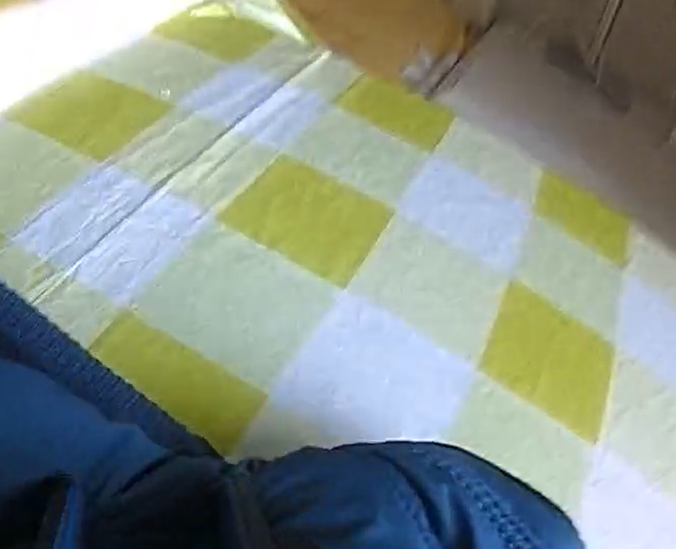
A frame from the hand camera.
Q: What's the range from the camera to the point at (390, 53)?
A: Roughly 30.3 inches.
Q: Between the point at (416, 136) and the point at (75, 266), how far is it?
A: They're about 8.5 inches apart.
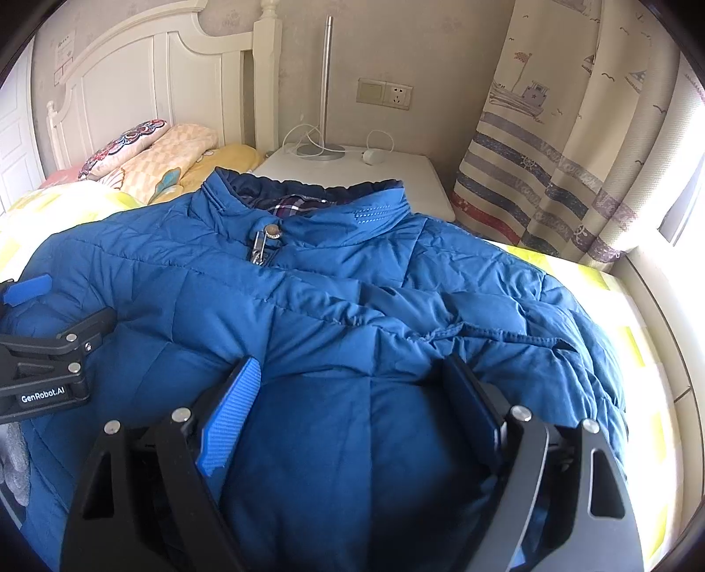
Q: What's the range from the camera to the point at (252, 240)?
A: Roughly 6.8 inches.
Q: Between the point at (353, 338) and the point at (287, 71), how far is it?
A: They're about 35.7 inches apart.
